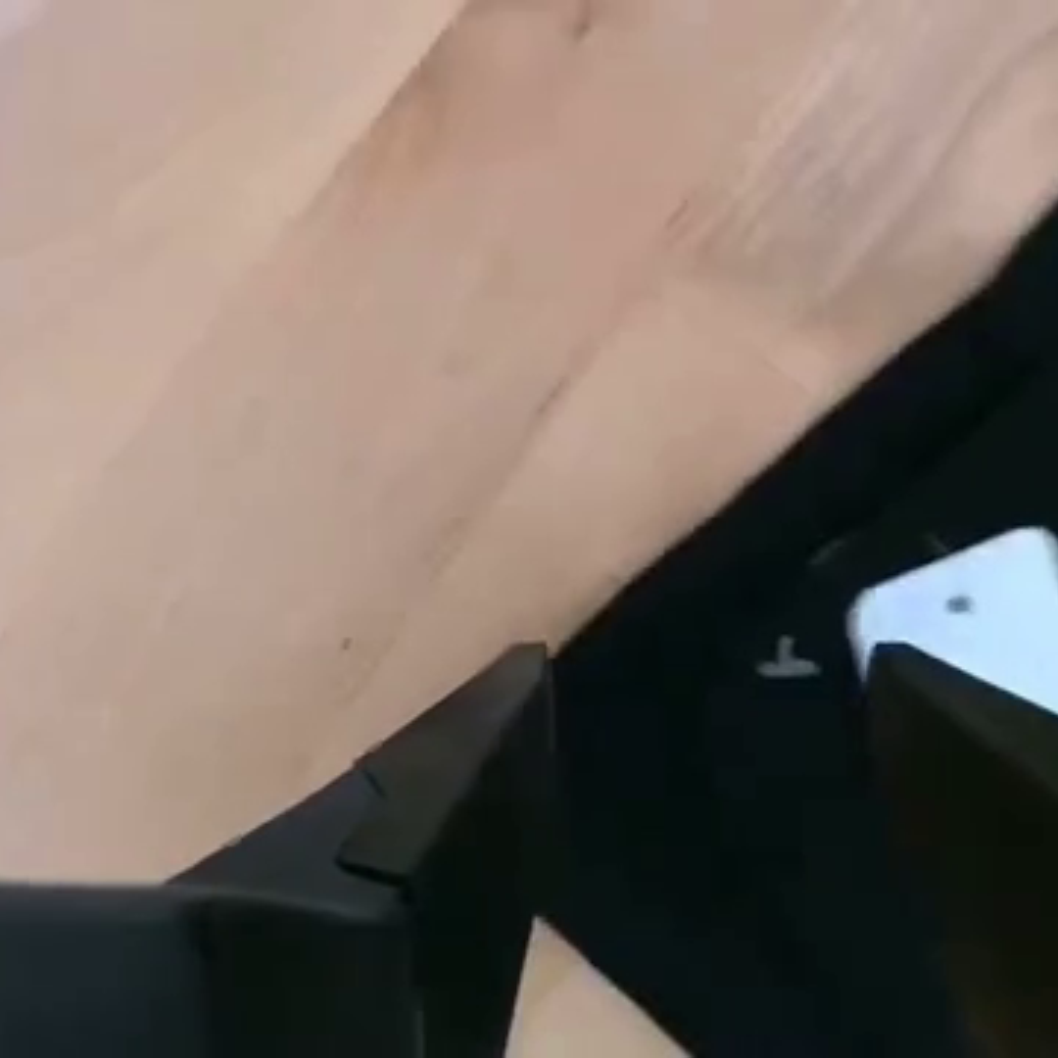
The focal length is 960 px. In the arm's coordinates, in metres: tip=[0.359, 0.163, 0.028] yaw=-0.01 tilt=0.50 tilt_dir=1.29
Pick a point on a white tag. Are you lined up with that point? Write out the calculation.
White tag: at (985, 627)
Where the gripper would land: (655, 696)
Error right in the image ≈ 0.054 m
Error up in the image ≈ 0.012 m
Image right, in the arm's axes = (cos(yaw), sin(yaw)) = (cos(-0.01), sin(-0.01)) = (1.000, -0.010)
Image up, in the arm's axes = (-sin(yaw), cos(yaw)) = (0.010, 1.000)
Move = error right * image right + error up * image up = 0.054 * (1.000, -0.010) + 0.012 * (0.010, 1.000) = (0.054, 0.011) m
Target = tip + move = (0.359, 0.163) + (0.054, 0.011) = (0.413, 0.174) m
Distance to move = sqrt(0.054^2 + 0.011^2) = 0.055 m
Lined up (within 0.02 m)? 0.055 >= 0.02, so no
